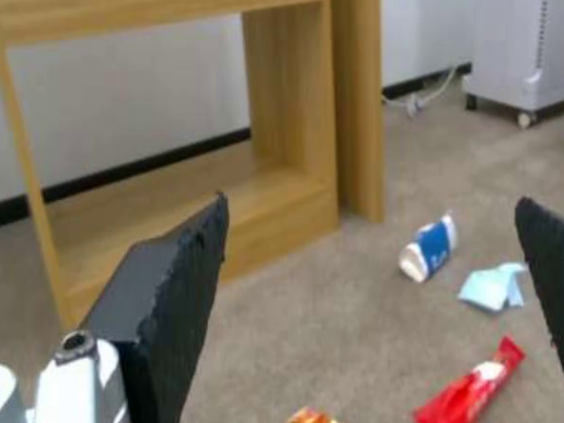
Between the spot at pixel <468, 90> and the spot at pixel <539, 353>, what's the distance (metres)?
1.13

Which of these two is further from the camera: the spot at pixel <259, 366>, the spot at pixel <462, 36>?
spot at pixel <462, 36>

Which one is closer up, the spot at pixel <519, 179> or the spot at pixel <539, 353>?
spot at pixel <539, 353>

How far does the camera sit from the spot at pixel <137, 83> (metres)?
1.38

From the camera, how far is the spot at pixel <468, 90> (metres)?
1.64

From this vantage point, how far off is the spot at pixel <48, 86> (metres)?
1.28

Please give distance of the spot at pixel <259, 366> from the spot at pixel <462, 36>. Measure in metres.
1.74

